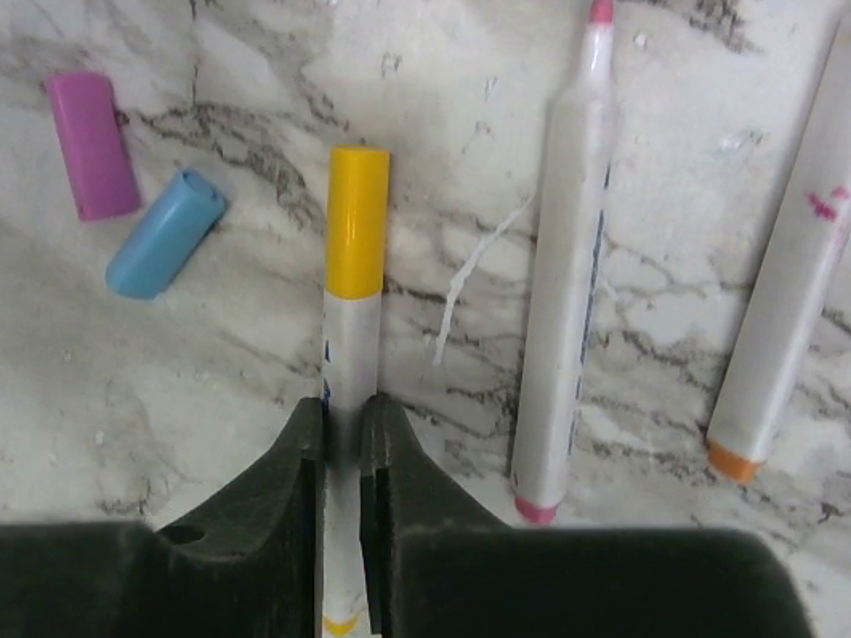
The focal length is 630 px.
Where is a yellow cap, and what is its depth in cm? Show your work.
Pixel: (361, 169)
Opposite edges: (352, 299), (360, 147)
Apparent size = √((360 - 352)² + (299 - 147)²) = 152 px
True size ≈ 3.1 cm
Distance = focal length · true size / apparent size = 630 · 3.1 / 152 = 12.8 cm
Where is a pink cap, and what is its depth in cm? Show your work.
Pixel: (100, 173)
Opposite edges: (75, 72), (111, 217)
Apparent size = √((111 - 75)² + (217 - 72)²) = 149 px
True size ≈ 3.0 cm
Distance = focal length · true size / apparent size = 630 · 3.0 / 149 = 12.7 cm
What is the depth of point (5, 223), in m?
0.150
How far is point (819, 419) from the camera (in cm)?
13.9
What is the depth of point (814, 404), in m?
0.138
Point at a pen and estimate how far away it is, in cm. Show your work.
Pixel: (356, 201)
Opposite edges: (322, 390), (373, 392)
Apparent size = √((373 - 322)² + (392 - 390)²) = 51 px
True size ≈ 1.1 cm
Distance = focal length · true size / apparent size = 630 · 1.1 / 51 = 13.6 cm
